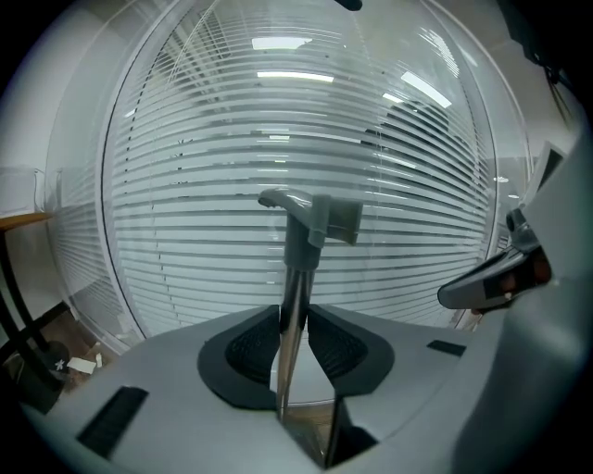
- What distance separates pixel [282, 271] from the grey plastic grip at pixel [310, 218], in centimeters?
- I'd say 15.8 centimeters.
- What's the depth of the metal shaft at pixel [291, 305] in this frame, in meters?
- It's about 0.094 meters away.
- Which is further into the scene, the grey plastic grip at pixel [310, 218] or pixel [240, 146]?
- Pixel [240, 146] is the farther one.
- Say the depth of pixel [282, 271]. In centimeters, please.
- About 21.6 centimeters.
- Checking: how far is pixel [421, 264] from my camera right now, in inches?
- 9.5 inches or so.
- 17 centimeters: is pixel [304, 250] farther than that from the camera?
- no
